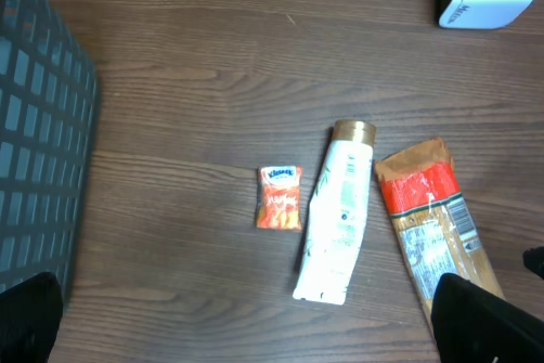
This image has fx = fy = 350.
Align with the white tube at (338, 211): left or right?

Right!

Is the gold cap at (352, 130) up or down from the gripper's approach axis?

For pointing at the gold cap at (352, 130), the required vertical shift in the tool frame is down.

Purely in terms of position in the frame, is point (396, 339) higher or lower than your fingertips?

Point (396, 339) is lower in the frame.

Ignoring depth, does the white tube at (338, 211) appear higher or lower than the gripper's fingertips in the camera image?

In the camera image, the white tube at (338, 211) appears higher than the gripper's fingertips.

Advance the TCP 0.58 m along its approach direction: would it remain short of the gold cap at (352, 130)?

no

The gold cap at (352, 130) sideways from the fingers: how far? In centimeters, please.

Best guess: 12.8 cm to the right.

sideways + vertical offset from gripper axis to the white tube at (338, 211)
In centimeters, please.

You'd move 10.9 cm to the right and 14.5 cm down.

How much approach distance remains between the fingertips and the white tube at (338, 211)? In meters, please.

Still 0.264 m.

